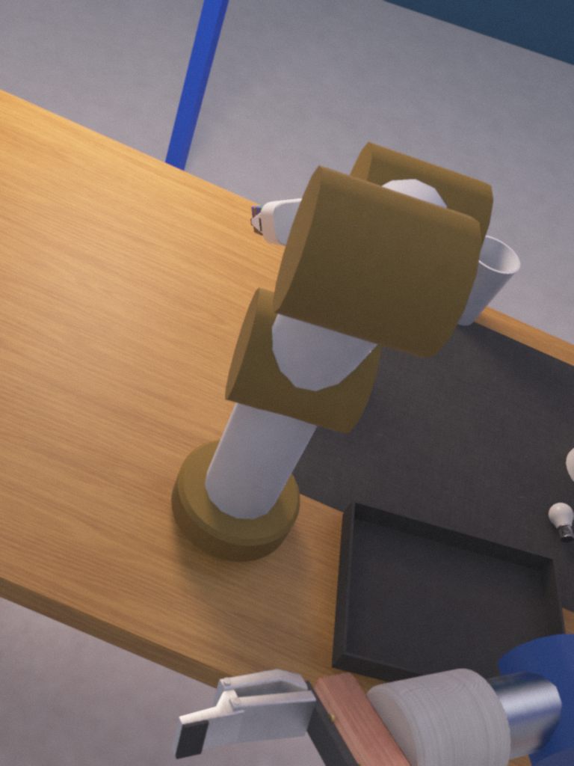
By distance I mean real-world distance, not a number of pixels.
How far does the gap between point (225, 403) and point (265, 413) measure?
22.6cm

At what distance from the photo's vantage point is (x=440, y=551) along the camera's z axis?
780 millimetres

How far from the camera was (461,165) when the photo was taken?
9.453 feet

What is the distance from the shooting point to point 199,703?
1351 millimetres

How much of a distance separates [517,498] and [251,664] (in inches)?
14.13

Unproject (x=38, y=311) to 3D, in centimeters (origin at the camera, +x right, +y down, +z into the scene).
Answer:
(-25.0, -7.2, 82.6)

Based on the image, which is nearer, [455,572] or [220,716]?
[220,716]

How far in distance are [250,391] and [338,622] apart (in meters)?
0.237

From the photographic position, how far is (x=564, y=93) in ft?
11.911

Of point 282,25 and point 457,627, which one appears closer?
point 457,627

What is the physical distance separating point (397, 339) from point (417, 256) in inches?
1.95

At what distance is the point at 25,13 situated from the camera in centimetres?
263.5

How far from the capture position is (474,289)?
98.5cm

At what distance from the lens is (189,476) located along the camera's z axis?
2.320 feet

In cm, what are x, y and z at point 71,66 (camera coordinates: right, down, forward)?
(-66.1, -96.7, 251.2)

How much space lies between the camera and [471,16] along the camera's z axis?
3739 mm

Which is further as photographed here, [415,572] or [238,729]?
[415,572]
